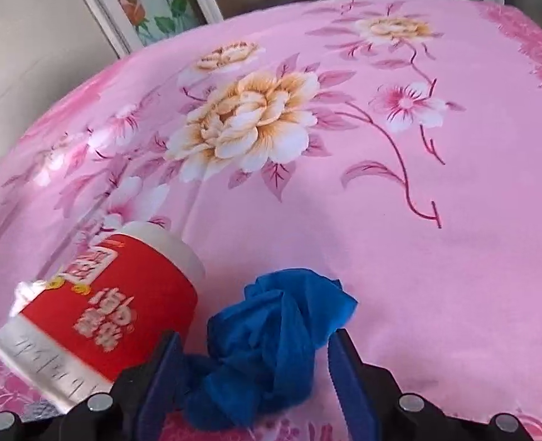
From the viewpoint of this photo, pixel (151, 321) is 12.5 centimetres away.
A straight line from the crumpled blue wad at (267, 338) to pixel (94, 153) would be 29.1 centimetres long.
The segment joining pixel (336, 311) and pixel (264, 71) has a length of 26.6 centimetres.
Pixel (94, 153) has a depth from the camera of 32.2 centimetres.
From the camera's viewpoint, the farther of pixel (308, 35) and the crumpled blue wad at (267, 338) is pixel (308, 35).
